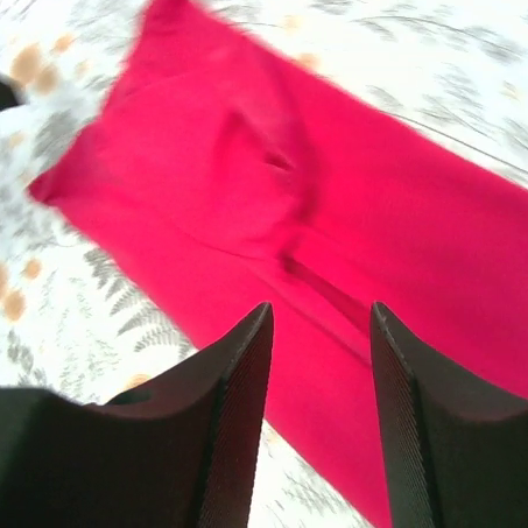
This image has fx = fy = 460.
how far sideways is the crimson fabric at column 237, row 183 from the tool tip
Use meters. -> Maybe 0.060 meters to the left.
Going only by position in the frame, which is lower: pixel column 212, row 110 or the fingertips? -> The fingertips are lower in the frame.
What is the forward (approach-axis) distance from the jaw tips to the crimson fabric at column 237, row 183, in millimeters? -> Estimated 162 millimeters.
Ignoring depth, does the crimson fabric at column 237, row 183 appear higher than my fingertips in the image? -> Yes.
